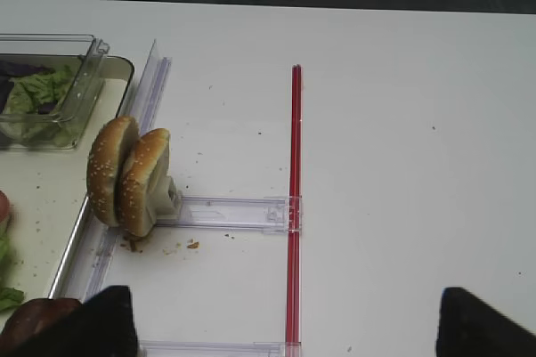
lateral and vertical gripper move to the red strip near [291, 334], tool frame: Right: 5 mm / down: 148 mm.
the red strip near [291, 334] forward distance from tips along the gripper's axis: 179 mm.
